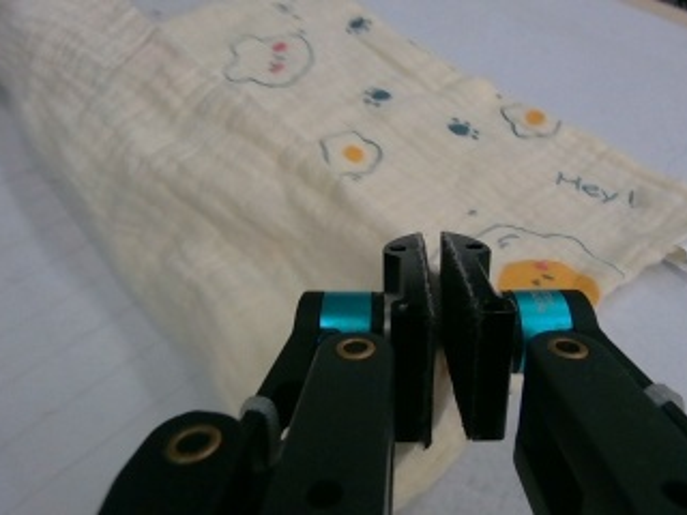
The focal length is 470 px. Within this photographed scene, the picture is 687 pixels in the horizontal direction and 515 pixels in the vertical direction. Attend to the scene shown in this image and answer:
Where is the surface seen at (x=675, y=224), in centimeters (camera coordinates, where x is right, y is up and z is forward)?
(14.0, 1.4, 18.4)

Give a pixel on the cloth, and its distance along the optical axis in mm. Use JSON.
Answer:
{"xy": [252, 162], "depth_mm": 204}

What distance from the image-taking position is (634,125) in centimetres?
22.4

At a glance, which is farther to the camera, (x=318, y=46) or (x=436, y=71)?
(x=318, y=46)

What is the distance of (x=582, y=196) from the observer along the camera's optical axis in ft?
0.65

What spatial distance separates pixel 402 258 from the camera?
9.3cm

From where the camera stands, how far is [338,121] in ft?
0.77

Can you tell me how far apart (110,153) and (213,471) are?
196mm

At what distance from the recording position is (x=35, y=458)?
0.14m

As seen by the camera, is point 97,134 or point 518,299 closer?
point 518,299

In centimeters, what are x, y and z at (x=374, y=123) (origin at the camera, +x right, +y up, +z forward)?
(1.6, 6.7, 23.2)

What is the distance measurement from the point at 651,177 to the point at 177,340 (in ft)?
0.69

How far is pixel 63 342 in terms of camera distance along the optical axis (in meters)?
0.17

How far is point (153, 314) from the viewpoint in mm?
171

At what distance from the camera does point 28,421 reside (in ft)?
0.49

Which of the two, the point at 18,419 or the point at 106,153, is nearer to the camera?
the point at 18,419

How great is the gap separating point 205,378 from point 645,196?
193 millimetres

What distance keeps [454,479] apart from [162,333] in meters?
0.11
